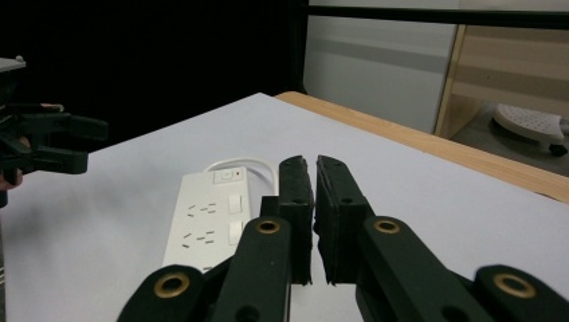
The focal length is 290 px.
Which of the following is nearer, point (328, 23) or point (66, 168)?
point (66, 168)

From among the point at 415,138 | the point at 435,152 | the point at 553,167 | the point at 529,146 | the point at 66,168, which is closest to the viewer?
the point at 66,168

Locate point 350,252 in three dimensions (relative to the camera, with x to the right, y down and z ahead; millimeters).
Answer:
(17, 24, 75)

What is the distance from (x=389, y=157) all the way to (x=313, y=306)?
25.8cm

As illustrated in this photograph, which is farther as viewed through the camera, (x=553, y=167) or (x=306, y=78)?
(x=306, y=78)

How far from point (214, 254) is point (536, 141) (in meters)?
1.859

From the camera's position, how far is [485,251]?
0.281 meters

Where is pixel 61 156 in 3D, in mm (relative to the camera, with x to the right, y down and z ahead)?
(-215, -4, 279)

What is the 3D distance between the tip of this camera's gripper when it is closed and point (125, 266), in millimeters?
272

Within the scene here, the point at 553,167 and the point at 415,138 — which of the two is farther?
the point at 553,167

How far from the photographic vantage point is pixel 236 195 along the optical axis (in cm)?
34.1

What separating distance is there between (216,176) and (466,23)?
987 mm

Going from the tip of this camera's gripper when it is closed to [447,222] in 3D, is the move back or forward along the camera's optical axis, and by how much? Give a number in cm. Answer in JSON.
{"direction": "forward", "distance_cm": 20.3}

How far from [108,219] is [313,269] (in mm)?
261

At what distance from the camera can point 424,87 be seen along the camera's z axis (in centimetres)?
138.9

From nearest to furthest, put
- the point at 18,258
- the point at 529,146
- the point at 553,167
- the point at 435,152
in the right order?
the point at 18,258 → the point at 435,152 → the point at 553,167 → the point at 529,146

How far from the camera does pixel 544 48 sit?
1.057 meters

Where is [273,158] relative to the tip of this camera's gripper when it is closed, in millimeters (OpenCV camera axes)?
(-25, -9, 335)

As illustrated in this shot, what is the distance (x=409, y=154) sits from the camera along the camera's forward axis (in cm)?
43.0

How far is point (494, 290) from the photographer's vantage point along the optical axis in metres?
0.052

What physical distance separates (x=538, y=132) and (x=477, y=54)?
1.869 ft

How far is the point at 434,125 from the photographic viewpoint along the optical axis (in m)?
1.439

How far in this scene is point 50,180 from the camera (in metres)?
0.441

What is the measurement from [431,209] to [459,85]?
1211mm

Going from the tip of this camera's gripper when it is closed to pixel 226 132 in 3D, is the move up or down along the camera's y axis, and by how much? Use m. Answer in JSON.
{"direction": "up", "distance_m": 0.059}

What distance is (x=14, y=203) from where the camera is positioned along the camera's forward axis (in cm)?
39.8

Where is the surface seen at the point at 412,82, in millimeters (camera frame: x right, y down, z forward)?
(627, -382, 1417)
